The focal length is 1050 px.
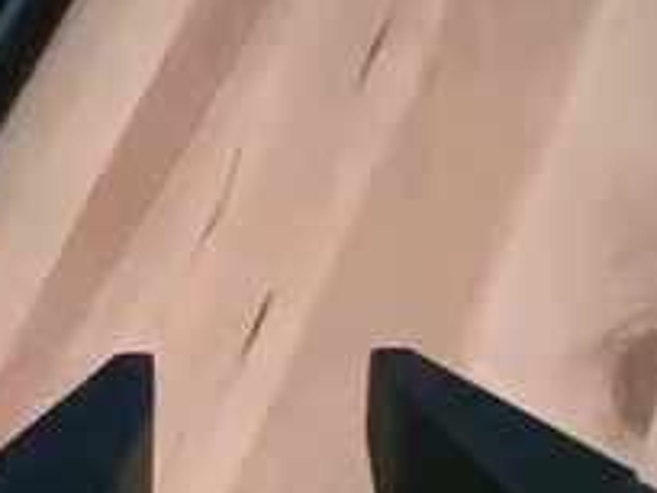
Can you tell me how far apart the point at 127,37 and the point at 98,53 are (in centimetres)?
1.2

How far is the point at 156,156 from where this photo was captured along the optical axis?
0.325 metres

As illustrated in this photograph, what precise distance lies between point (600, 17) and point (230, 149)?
0.110m

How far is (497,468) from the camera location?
7.9cm

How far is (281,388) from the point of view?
0.901ft

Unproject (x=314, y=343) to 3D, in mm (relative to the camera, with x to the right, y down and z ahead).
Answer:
(-5, 25, 278)

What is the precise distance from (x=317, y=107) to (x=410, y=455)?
0.228 meters

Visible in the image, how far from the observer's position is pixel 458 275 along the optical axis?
0.897ft

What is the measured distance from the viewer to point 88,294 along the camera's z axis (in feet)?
1.013

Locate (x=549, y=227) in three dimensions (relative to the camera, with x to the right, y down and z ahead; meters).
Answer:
(0.054, -0.005, 0.272)

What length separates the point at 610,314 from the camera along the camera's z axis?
25.7cm

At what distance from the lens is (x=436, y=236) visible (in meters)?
0.281

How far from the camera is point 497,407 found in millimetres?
92

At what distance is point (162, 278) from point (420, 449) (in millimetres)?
219

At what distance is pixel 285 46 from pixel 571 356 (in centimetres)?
13.4

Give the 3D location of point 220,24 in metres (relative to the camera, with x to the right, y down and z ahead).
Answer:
(-0.037, -0.073, 0.342)

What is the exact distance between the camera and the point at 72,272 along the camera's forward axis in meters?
0.314
